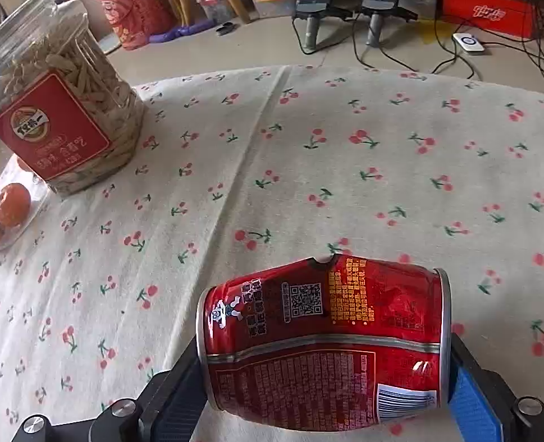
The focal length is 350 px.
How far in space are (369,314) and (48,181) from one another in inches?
10.35

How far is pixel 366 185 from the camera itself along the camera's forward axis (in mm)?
182

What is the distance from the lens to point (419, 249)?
156 millimetres

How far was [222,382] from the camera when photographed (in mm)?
97

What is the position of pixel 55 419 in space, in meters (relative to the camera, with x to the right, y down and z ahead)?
(-0.140, 0.115, 0.156)

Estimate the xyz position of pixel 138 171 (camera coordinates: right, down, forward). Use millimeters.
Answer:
(-96, -36, 235)

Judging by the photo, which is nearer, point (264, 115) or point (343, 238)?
point (343, 238)

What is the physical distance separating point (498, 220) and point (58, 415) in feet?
0.905

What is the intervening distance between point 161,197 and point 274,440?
0.512 feet

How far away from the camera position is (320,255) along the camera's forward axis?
16.8 centimetres

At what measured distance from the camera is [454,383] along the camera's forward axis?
84 mm

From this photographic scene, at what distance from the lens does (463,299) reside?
5.40 inches

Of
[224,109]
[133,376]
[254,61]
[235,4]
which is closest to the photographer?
[133,376]

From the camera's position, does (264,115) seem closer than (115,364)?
No

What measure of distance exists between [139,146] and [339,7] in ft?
2.685

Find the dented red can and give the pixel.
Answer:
[325,341]

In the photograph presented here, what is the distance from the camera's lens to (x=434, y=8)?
0.769 meters

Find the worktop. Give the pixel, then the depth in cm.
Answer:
(437, 145), 18.4 cm

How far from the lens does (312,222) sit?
0.588 feet
